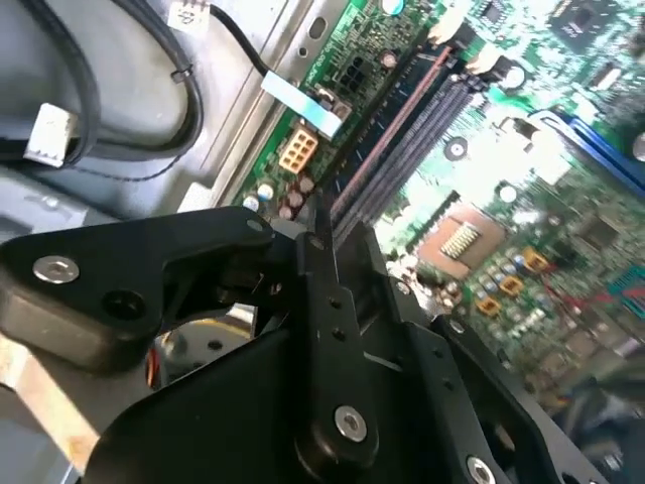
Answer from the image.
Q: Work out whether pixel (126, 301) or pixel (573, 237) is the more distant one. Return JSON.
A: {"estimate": "pixel (573, 237)"}
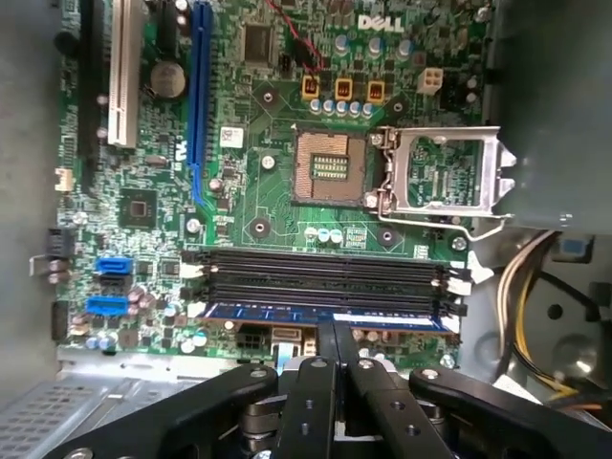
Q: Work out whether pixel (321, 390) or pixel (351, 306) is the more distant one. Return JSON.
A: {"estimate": "pixel (351, 306)"}
